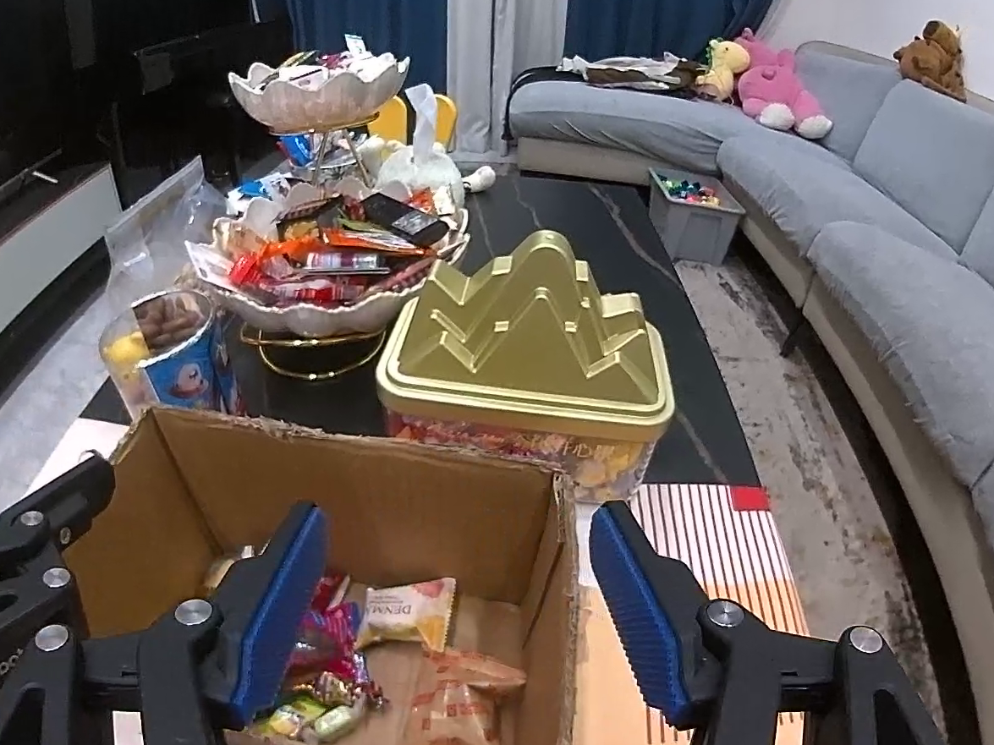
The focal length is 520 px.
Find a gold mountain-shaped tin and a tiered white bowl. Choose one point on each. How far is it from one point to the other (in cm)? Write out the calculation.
Gold mountain-shaped tin: at (528, 336), depth ≈ 32.2 cm
Tiered white bowl: at (316, 311), depth ≈ 40.2 cm
Offset in the image plane ≈ 15.8 cm
Depth offset = 40.2 − 32.2 = 8.0 cm
Straight-line distance = √(offset in the image plane² + depth offset²) = √(15.8² + 8.0²) = 17.7 cm
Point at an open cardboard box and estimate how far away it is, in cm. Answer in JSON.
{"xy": [367, 489], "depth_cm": 25.9}
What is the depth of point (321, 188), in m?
0.587
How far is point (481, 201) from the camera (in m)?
0.836
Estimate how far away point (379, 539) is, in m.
0.287
